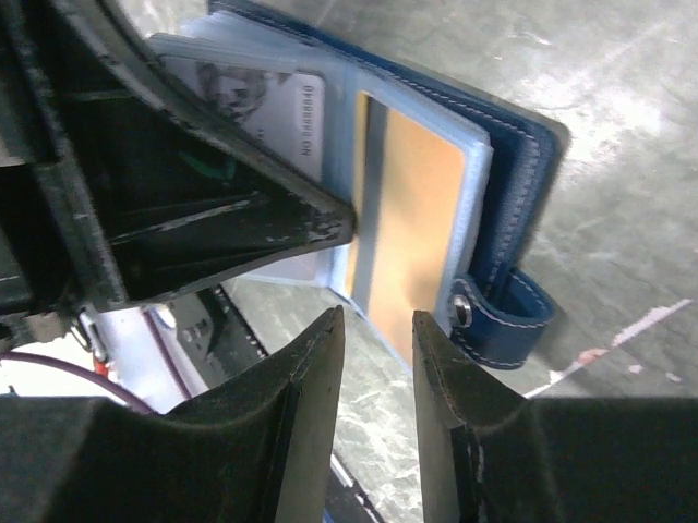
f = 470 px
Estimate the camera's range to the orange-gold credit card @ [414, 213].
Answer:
14.5 centimetres
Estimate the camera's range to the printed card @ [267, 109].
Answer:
16.6 centimetres
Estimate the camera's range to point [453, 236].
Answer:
13.2 centimetres
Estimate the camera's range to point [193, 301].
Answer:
33.7 centimetres
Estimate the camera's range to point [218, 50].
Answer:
15.6 centimetres
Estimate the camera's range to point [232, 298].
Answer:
31.3 centimetres
